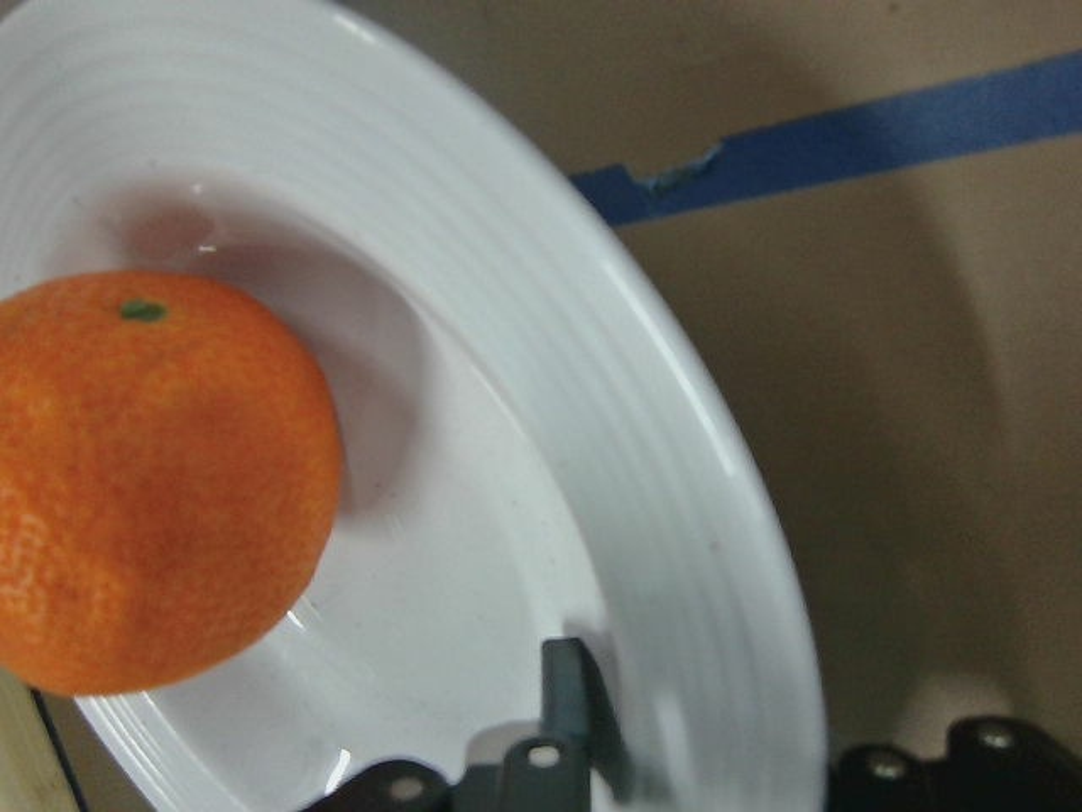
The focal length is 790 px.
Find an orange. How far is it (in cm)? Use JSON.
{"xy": [171, 449], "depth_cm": 12.4}
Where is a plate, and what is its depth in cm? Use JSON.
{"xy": [568, 460], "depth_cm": 11.8}
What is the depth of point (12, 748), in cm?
31.9
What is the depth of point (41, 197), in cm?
15.9
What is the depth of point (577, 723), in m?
0.12
